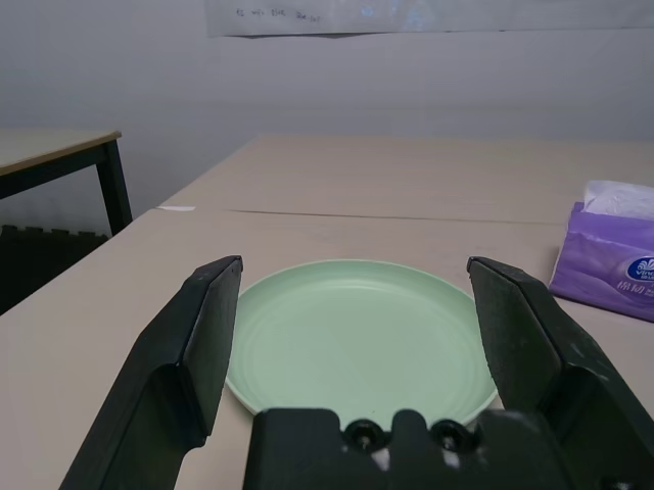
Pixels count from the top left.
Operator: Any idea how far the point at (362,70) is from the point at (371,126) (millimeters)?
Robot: approximately 195 mm
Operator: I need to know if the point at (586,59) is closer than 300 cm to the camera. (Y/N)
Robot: Y
